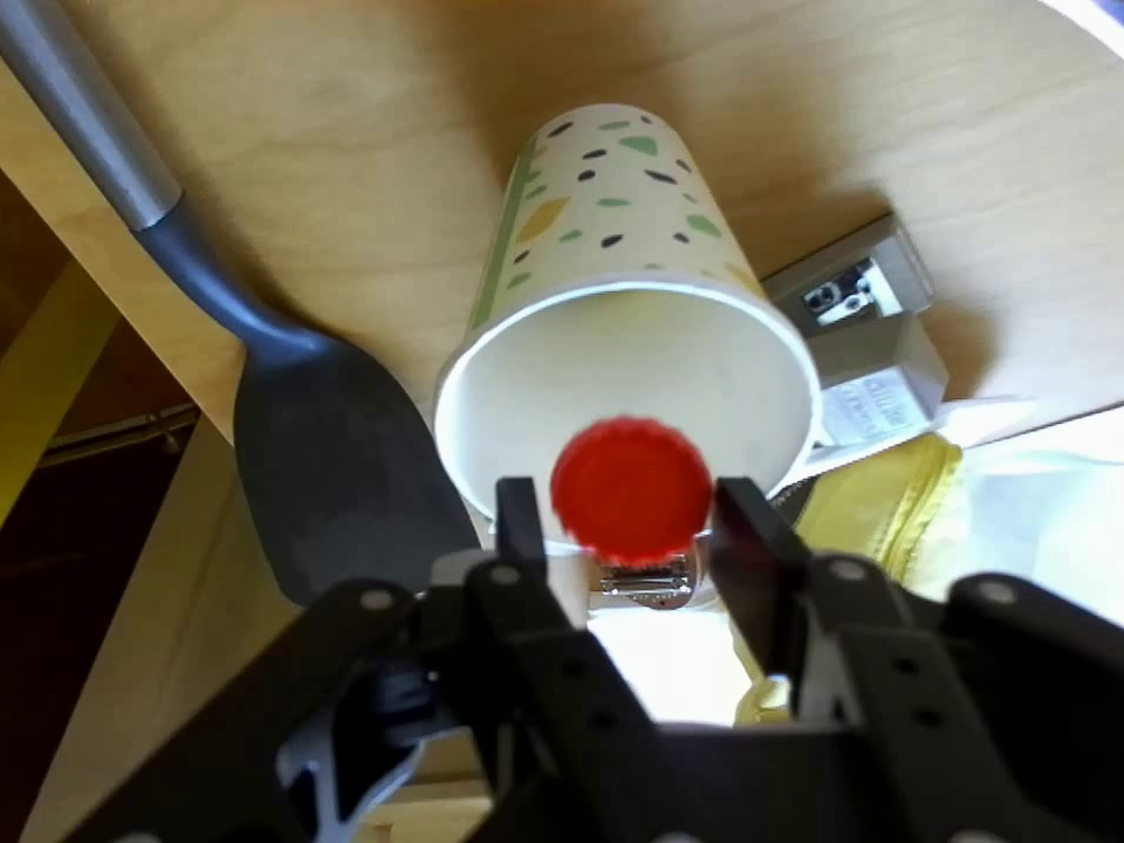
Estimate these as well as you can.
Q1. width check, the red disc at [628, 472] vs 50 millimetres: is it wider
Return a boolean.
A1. False

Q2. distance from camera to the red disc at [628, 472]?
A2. Approximately 166 millimetres

